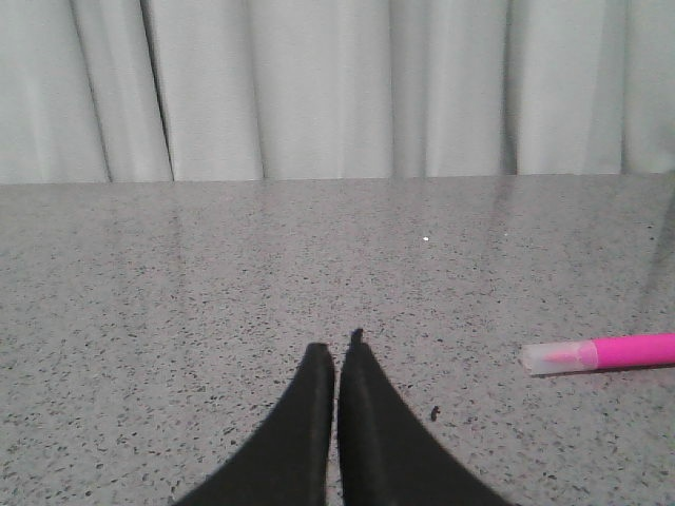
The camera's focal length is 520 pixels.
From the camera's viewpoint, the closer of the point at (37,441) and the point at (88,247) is the point at (37,441).
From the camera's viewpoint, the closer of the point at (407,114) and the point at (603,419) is the point at (603,419).
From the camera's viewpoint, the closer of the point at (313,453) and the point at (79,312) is the point at (313,453).
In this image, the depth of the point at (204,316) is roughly 33.2 cm.
